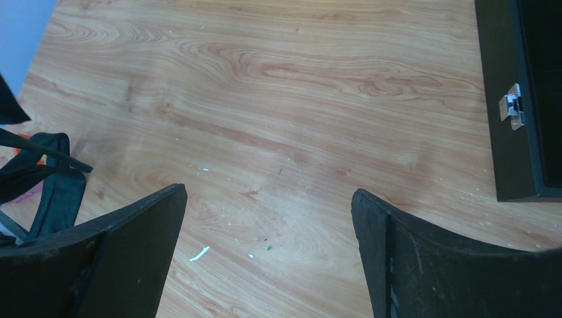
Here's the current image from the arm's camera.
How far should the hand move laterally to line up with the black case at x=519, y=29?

18.1 centimeters right.

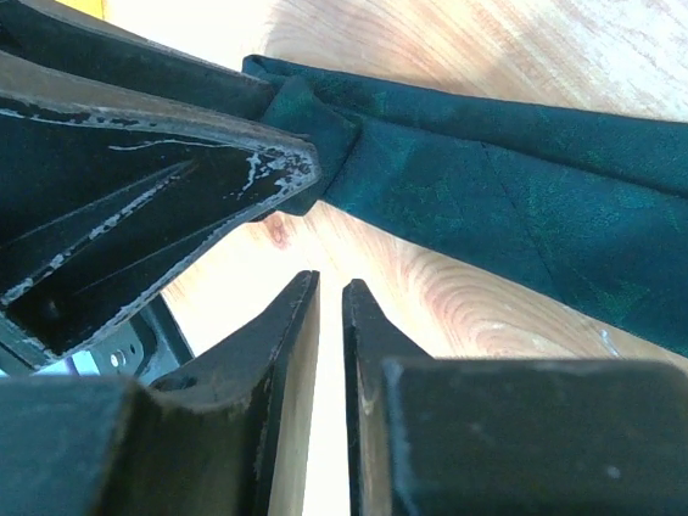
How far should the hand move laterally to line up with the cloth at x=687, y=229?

7.4 centimeters right.

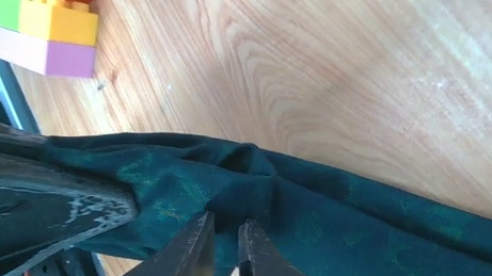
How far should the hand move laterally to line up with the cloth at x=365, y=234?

5.1 centimeters right.

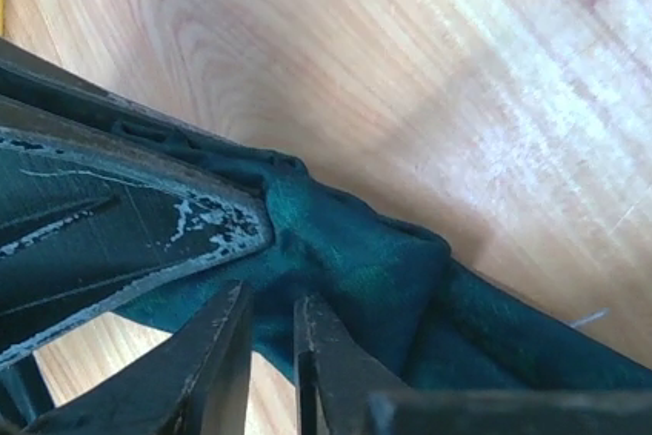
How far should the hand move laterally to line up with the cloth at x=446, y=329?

3.7 centimeters right.

